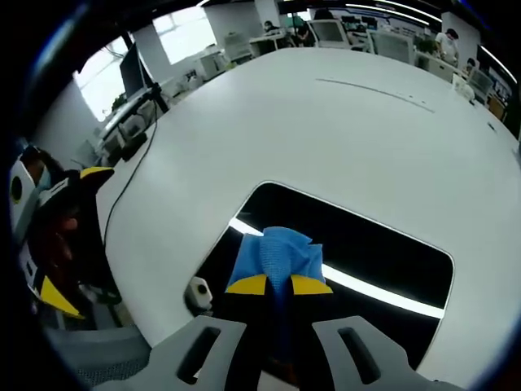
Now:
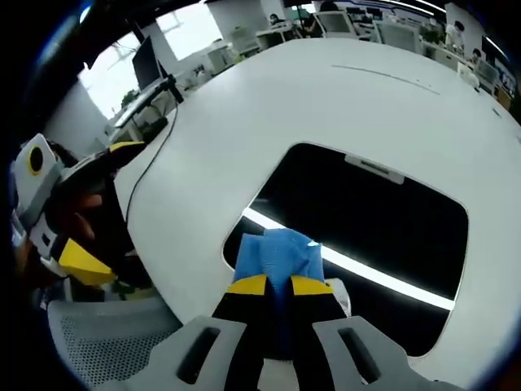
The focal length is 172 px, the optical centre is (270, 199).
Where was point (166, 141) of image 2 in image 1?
[144, 157]
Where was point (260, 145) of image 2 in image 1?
[228, 176]
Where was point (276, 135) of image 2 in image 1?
[245, 165]
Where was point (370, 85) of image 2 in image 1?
[357, 103]
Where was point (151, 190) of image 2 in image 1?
[126, 213]
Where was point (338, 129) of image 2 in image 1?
[313, 160]
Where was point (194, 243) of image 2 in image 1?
[161, 278]
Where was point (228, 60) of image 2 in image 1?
[220, 66]
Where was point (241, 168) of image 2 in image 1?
[206, 202]
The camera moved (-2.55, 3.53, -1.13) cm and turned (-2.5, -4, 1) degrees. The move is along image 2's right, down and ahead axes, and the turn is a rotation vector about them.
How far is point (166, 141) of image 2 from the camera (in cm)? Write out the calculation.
In image 1: (144, 157)
Lens distortion: too large to triangulate
Estimated depth ≈ 34.0 cm
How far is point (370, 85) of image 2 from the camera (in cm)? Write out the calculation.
In image 1: (357, 103)
Lens distortion: too large to triangulate
Estimated depth ≈ 24.0 cm
